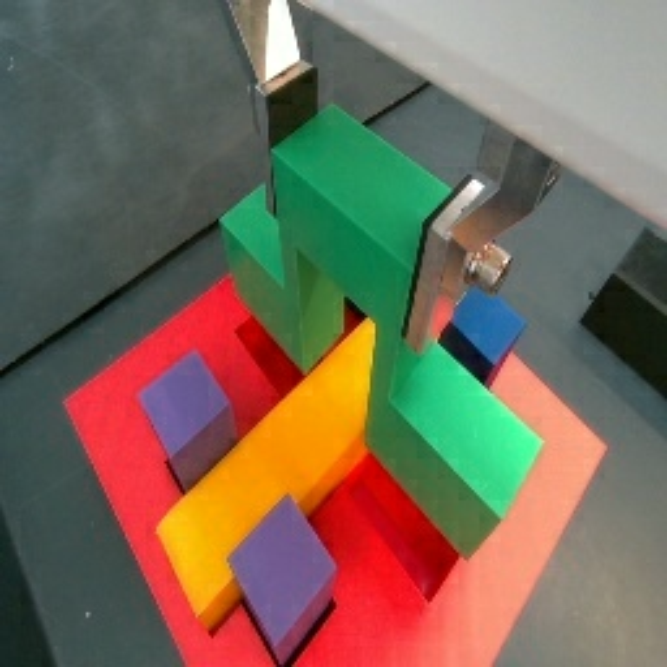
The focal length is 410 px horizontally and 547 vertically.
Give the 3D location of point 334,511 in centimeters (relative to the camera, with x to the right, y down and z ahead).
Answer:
(0.5, 7.1, 21.8)

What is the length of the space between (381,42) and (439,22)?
1.3 centimetres

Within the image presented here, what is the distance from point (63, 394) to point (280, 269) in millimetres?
207

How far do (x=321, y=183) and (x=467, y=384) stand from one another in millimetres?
89

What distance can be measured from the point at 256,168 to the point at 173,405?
259 mm

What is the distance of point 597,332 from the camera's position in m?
0.346

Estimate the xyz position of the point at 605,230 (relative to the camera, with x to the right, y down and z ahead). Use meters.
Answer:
(0.286, -0.081, 0.412)

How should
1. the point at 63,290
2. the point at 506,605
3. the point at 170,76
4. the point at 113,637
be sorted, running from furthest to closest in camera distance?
the point at 170,76 > the point at 63,290 > the point at 113,637 > the point at 506,605

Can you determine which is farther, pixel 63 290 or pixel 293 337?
pixel 63 290

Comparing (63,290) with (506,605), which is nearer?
(506,605)

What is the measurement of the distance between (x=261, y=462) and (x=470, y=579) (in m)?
0.115

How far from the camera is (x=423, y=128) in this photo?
0.477m

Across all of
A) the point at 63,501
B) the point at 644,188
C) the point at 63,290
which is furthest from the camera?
the point at 63,290

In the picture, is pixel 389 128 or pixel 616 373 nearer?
pixel 616 373

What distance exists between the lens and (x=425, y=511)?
0.191m

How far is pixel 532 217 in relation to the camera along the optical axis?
41.6cm

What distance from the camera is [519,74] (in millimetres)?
60

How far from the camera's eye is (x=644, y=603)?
0.255m

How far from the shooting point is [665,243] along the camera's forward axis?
0.354m

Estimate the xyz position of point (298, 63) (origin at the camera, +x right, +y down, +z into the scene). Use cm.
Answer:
(-1.0, -7.6, 15.0)

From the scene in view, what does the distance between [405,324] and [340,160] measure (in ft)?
0.166

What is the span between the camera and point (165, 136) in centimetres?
35.1

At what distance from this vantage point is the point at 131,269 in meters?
0.344
